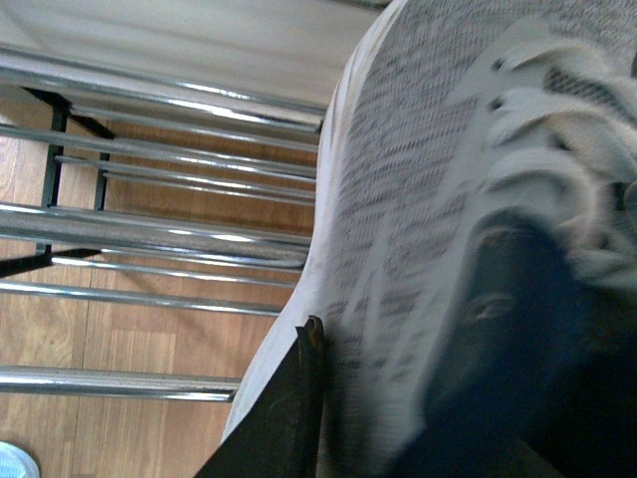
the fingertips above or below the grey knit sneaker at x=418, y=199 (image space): below
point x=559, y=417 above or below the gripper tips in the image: below
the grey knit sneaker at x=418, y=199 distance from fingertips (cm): 3.7
